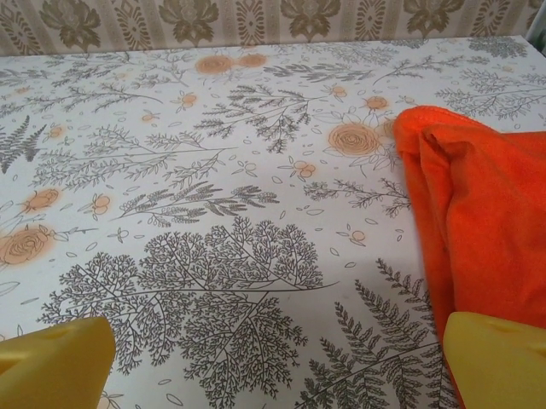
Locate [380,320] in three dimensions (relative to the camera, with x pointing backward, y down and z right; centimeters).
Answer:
(-17.1, 6.0, 5.4)

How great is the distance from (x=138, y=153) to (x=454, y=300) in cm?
23.7

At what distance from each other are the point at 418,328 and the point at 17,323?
21.1 centimetres

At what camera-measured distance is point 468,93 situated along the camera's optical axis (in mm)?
299

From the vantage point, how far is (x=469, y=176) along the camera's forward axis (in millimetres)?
167

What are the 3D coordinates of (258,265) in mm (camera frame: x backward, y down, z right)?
(-194, 36, -10)

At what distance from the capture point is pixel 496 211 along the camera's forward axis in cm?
16.1

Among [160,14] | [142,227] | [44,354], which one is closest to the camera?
[44,354]

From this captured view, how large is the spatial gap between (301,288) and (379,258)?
49 mm

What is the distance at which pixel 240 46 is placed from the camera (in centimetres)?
41.3

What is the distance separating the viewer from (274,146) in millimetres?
262

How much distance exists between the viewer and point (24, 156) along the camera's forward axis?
0.266m

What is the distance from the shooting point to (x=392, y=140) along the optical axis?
26.1cm

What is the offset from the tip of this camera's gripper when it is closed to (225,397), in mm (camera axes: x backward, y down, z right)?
(-57, 53, -24)

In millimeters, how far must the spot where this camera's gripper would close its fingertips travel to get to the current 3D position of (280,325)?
82

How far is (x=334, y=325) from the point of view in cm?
17.0

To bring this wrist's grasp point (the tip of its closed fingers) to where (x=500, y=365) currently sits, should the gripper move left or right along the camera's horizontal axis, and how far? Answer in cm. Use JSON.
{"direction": "right", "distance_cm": 4.9}

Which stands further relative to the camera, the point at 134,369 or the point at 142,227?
the point at 142,227

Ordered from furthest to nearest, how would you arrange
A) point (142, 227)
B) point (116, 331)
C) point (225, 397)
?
point (142, 227), point (116, 331), point (225, 397)

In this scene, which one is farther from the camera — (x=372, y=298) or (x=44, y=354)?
(x=372, y=298)

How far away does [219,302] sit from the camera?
18.0 centimetres

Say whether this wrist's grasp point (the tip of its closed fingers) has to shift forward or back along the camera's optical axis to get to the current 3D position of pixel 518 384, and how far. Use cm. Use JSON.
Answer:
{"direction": "back", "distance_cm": 2.5}

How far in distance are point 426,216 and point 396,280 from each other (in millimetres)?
45

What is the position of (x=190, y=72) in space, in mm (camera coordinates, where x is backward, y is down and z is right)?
(-342, -137, -88)

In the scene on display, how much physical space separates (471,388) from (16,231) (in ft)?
0.851

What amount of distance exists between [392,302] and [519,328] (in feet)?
0.332
